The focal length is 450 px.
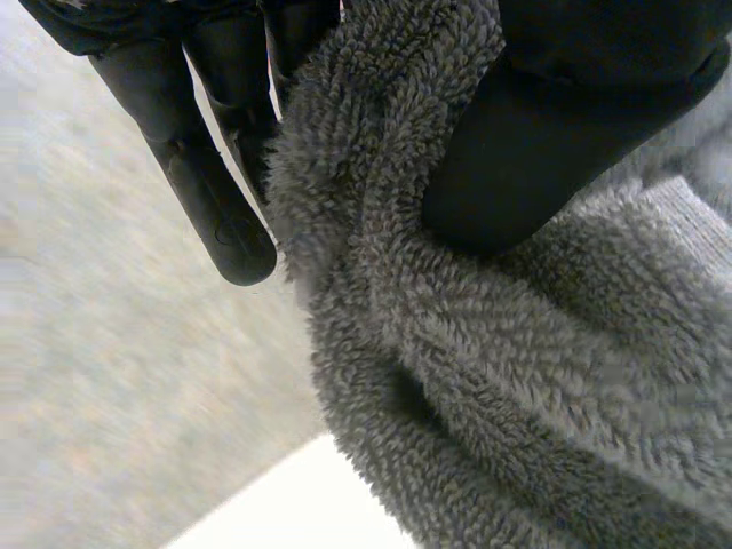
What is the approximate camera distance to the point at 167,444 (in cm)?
54.9

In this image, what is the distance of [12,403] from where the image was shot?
48.6cm

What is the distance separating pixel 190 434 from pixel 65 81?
0.439m

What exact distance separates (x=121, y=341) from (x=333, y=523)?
319mm

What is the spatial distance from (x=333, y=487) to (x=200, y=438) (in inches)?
7.32

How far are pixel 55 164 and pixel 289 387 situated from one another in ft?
1.269

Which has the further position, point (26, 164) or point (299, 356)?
point (299, 356)

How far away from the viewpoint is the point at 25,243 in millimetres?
490

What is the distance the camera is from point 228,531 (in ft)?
1.695

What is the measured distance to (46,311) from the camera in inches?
19.61

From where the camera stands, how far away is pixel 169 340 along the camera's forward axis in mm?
551

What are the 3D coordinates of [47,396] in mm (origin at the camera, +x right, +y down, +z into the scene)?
(-359, 133, 499)

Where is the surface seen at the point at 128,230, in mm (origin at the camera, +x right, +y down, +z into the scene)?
(-284, -57, 532)

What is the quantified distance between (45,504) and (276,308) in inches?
13.28

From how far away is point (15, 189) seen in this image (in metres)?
0.486

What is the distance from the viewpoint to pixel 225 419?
578mm

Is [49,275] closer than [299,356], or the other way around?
[49,275]

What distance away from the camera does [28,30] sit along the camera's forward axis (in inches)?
19.22

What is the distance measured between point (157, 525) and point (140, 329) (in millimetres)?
241

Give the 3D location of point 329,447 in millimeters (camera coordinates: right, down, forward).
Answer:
(-49, 223, 588)
